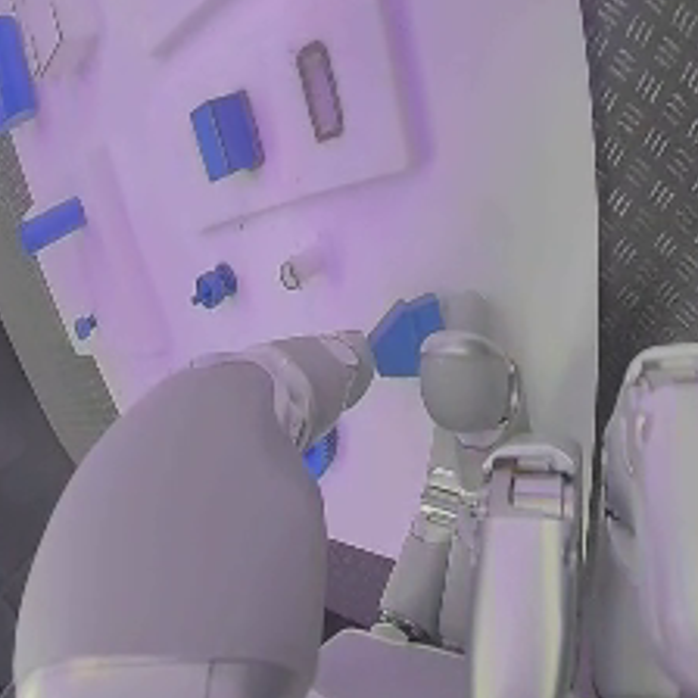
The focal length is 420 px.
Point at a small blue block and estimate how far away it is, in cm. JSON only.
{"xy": [225, 129], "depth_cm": 12.0}
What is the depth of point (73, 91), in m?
0.181
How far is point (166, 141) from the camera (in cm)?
16.0
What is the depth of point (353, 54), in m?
0.104
